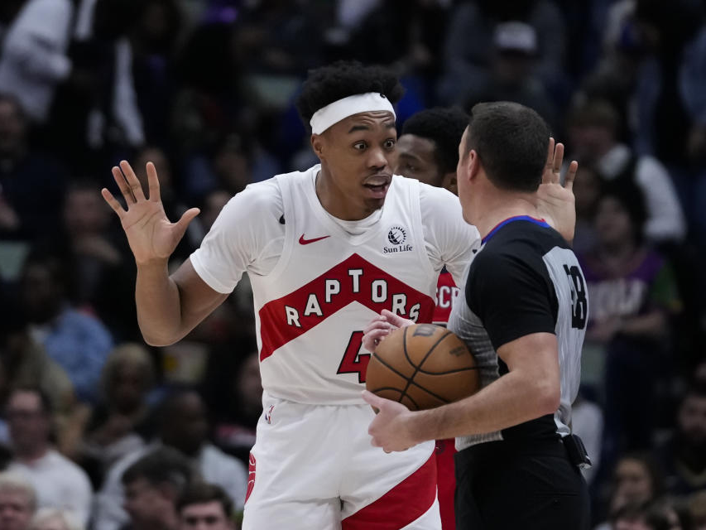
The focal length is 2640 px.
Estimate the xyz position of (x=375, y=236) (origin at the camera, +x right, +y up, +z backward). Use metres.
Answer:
(0.10, 0.12, -11.56)

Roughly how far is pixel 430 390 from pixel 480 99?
1380 centimetres

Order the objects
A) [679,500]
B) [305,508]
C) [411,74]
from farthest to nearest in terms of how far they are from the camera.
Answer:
1. [411,74]
2. [679,500]
3. [305,508]

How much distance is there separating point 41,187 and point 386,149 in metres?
12.3

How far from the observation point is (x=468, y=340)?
957 cm

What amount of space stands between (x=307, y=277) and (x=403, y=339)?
5.82ft

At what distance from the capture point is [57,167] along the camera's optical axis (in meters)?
23.7

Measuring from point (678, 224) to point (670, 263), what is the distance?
1194 mm

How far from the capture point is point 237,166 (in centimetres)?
2470

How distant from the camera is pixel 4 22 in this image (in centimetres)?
2492

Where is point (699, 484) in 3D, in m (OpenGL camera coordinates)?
(2.54, -1.61, -19.36)

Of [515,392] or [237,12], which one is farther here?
[237,12]

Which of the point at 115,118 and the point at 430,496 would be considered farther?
the point at 115,118

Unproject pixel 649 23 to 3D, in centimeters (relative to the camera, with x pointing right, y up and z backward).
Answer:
(283, 231, -2528)

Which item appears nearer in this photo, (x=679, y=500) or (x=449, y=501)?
(x=449, y=501)

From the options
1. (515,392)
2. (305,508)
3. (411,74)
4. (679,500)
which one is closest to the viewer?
(515,392)

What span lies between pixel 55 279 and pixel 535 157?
1242 cm

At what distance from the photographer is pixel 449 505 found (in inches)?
503

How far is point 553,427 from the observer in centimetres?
937

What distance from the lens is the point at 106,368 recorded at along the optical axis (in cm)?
2038

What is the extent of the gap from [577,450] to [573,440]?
0.07m

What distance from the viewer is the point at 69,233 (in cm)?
2255

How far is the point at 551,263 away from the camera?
367 inches
